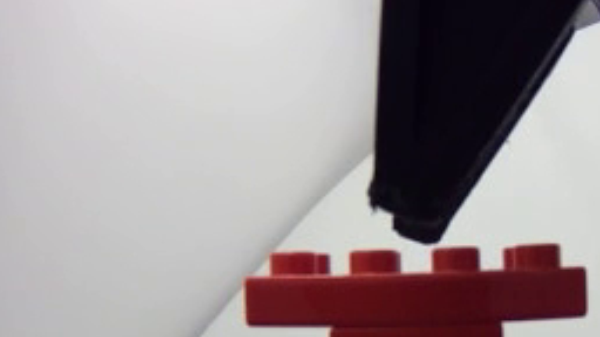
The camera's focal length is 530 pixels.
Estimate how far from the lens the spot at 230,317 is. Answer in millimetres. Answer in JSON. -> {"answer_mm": 686}
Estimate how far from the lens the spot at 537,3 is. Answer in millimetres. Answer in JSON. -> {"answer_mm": 71}
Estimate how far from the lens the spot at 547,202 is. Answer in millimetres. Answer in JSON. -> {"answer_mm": 450}
